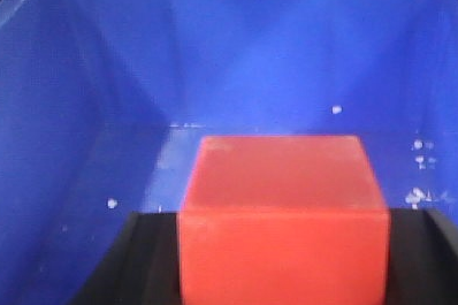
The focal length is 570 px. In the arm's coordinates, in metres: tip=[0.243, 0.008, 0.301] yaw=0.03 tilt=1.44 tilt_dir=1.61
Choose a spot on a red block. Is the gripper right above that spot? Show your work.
Red block: pixel (284, 257)
Spot straight below the gripper: (279, 236)
Gap right in the picture ≈ 0.001 m
Gap up in the picture ≈ -0.019 m
Picture right, in the arm's axes = (cos(yaw), sin(yaw)) = (cos(0.03), sin(0.03)) = (1.000, 0.030)
Picture up, in the arm's axes = (-sin(yaw), cos(yaw)) = (-0.030, 1.000)
Move = gap right × picture right + gap up × picture up = 0.001 × (1.000, 0.030) + (-0.019) × (-0.030, 1.000) = (0.002, -0.019) m
New position = tip + move = (0.243, 0.008) + (0.002, -0.019) = (0.245, -0.011) m
Distance to move = √(0.002² + (-0.019)²) = 0.019 m
Lined up (within 0.02 m)? 0.019 < 0.02, so yes
